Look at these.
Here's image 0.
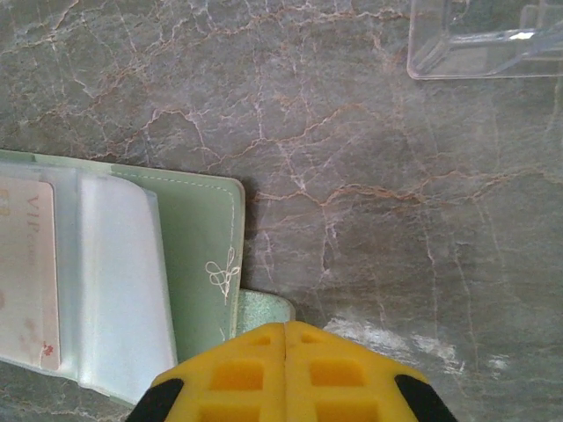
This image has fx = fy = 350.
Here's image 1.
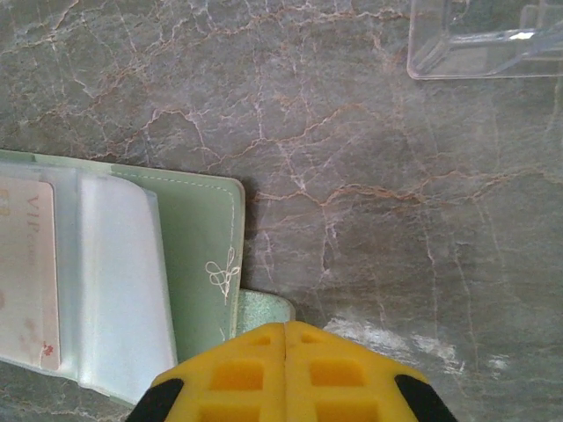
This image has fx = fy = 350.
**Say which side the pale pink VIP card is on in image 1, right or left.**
left

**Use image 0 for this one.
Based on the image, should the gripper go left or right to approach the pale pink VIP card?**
left

